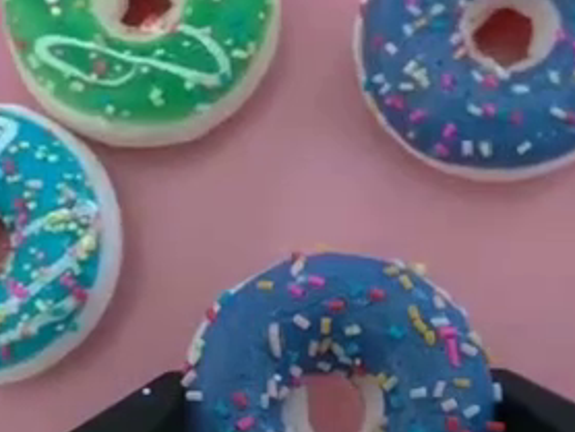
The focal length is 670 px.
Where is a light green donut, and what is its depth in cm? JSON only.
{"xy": [143, 83], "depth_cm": 11.2}
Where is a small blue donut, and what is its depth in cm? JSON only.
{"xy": [497, 122], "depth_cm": 11.1}
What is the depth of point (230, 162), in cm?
12.5
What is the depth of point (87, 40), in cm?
11.2
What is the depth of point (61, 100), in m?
0.11
